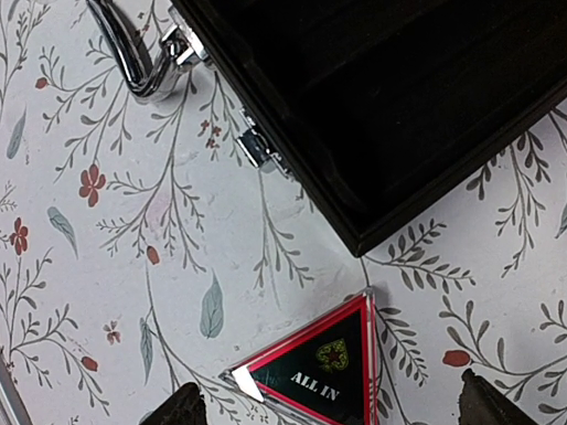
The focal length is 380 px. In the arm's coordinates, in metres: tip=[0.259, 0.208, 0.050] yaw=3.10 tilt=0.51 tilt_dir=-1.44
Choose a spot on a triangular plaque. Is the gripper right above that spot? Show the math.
Triangular plaque: at (316, 374)
Going straight down, the gripper lands at: (342, 357)
Offset right in the picture ≈ -0.010 m
Offset up in the picture ≈ -0.006 m
Picture right, in the arm's axes = (cos(yaw), sin(yaw)) = (cos(3.10), sin(3.10)) = (-0.999, 0.042)
Picture up, in the arm's axes = (-sin(yaw), cos(yaw)) = (-0.042, -0.999)
Move = offset right × picture right + offset up × picture up = -0.010 × (-0.999, 0.042) + (-0.006) × (-0.042, -0.999) = (0.010, 0.006) m
New position = tip + move = (0.259, 0.208) + (0.010, 0.006) = (0.269, 0.214) m
Length of the move = √(0.010² + 0.006²) = 0.012 m
Lined up (within 0.02 m)? 0.012 < 0.02, so yes
